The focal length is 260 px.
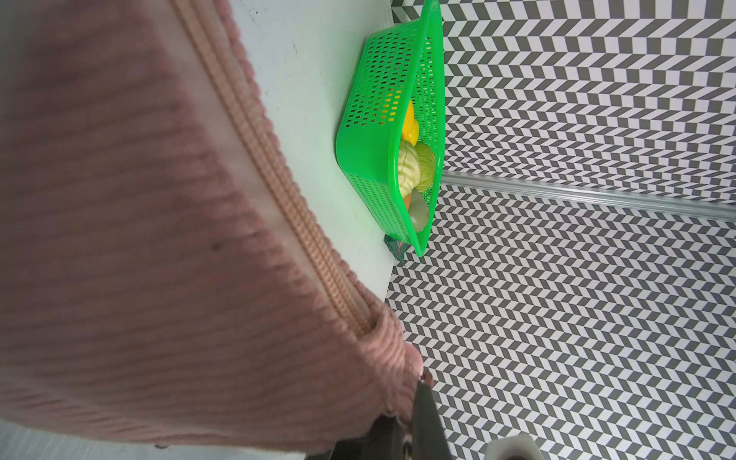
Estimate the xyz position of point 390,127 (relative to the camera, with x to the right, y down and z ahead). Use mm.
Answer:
(8, -122, 294)

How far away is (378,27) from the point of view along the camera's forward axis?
397mm

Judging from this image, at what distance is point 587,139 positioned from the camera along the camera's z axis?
58.7 cm

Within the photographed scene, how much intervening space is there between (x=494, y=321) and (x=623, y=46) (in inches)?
23.88

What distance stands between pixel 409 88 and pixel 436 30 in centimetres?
12.8

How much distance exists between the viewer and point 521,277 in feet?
2.486

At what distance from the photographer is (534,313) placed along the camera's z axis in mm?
724

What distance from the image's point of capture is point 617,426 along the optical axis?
2.005 feet

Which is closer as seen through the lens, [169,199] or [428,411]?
[169,199]

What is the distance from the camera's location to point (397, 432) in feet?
0.219

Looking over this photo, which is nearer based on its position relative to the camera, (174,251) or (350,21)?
(174,251)

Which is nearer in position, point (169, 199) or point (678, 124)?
point (169, 199)

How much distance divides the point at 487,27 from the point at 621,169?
0.503 metres

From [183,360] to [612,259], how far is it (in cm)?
94.9

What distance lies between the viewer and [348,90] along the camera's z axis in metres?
0.351

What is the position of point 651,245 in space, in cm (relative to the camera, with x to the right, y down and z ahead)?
(73.4, 0.8, 70.6)

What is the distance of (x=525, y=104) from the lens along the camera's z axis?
54.6cm
